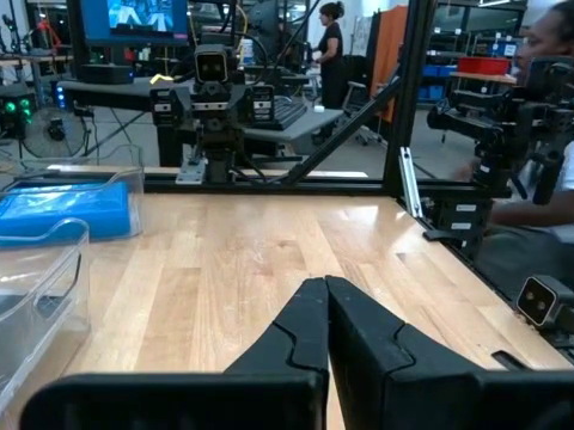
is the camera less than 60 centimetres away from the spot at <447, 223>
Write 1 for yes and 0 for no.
0

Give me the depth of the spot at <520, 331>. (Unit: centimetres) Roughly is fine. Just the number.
41

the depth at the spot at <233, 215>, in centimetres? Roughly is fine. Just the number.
66

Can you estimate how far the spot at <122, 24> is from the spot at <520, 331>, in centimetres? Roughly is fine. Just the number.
128

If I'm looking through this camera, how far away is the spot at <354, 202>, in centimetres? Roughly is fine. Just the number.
75

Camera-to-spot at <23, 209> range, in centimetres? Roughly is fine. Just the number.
52

